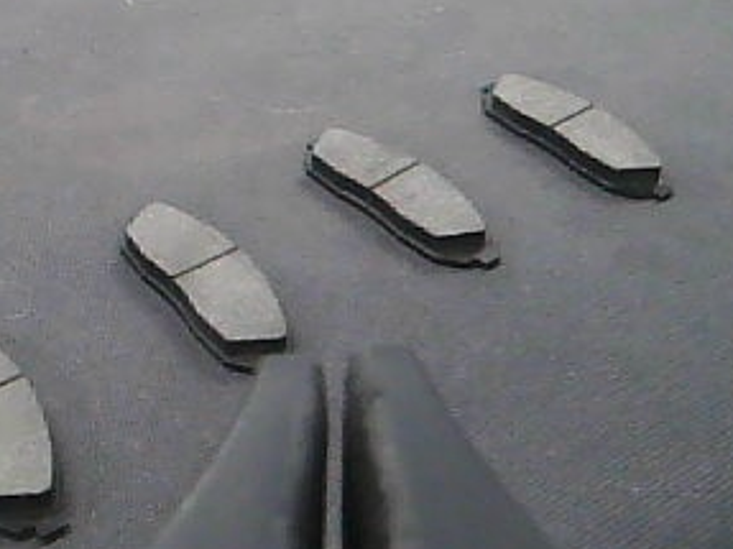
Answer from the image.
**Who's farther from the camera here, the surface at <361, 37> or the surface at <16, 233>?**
surface at <361, 37>

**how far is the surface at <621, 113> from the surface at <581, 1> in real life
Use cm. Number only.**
12.6

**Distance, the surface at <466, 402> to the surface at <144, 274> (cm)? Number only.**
14.2

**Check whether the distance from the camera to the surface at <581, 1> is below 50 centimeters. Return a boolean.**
false

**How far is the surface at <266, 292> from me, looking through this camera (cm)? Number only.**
49.7

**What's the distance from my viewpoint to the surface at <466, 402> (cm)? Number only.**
47.2

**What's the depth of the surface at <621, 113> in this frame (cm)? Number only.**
63.0

